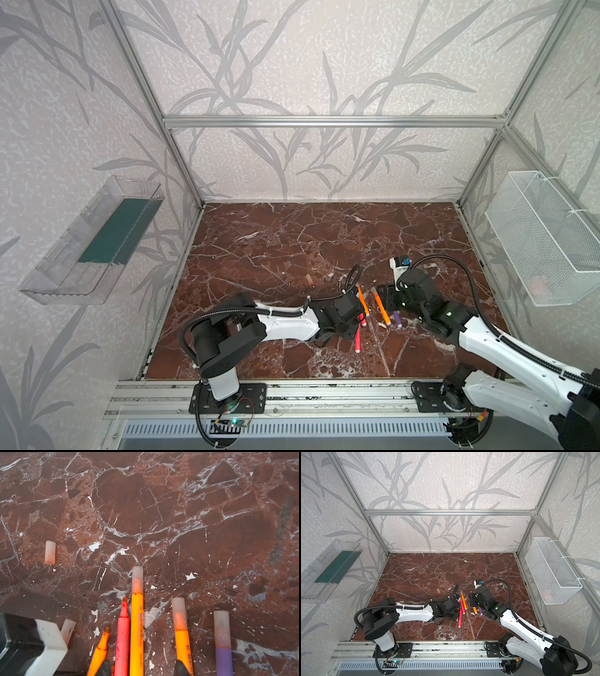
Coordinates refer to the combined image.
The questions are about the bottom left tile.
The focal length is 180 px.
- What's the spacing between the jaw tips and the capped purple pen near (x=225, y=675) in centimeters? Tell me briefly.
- 12.7 cm from the fingertips.
